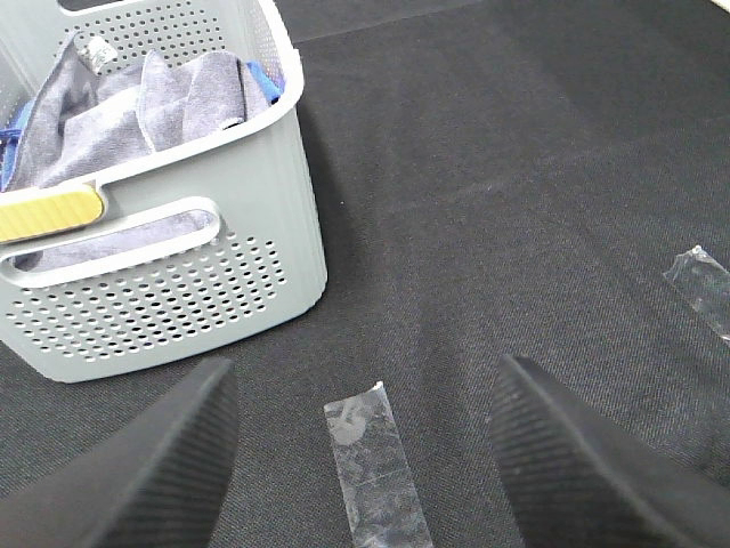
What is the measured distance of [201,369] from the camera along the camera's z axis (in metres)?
0.109

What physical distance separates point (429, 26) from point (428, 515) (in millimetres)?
574

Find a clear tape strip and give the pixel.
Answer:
(378, 475)

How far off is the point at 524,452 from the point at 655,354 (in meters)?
0.339

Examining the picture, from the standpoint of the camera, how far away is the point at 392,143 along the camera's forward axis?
1.869ft

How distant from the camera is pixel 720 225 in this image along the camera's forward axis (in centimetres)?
45.9

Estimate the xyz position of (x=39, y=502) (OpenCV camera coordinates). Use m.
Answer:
(-0.038, 0.030, 0.067)

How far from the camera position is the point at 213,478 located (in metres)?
0.103

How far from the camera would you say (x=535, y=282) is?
0.442m

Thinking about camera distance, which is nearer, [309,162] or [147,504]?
[147,504]

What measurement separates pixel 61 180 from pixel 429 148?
32.5cm

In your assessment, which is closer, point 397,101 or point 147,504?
point 147,504

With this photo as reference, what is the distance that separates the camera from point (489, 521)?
1.103 ft

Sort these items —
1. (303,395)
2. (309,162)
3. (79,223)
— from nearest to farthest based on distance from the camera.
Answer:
(79,223), (303,395), (309,162)

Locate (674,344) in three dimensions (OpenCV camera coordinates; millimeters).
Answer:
(217, 66, 395)

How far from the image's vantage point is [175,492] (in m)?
0.085

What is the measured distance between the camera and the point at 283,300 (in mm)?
416

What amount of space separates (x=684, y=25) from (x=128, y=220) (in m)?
0.650

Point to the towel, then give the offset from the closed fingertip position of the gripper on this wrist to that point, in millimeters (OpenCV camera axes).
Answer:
(126, 110), offset (-201, -149, 360)
